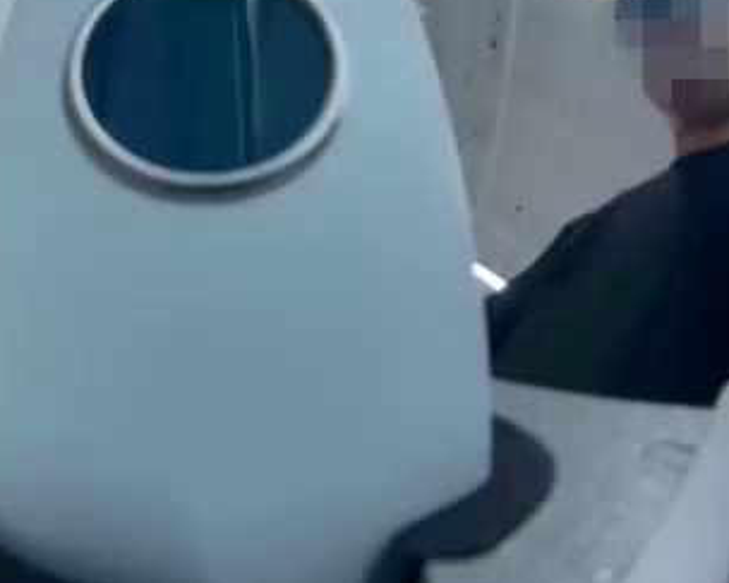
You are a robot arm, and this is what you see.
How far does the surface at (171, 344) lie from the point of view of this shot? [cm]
about 6.8 cm

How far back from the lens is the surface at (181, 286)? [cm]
about 6.9 cm

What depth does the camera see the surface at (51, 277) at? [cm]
about 5.8 cm

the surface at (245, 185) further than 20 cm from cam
no

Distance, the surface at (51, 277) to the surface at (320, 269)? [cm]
about 6.0 cm

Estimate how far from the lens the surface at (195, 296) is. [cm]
about 7.0 cm

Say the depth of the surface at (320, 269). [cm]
about 8.1 cm

